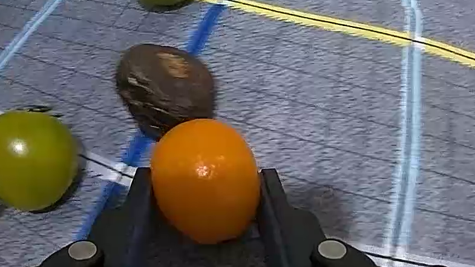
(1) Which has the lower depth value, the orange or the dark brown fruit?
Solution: The orange.
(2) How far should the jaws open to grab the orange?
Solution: 3.2 cm.
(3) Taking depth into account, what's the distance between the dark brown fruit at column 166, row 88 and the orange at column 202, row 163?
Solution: 3.6 cm.
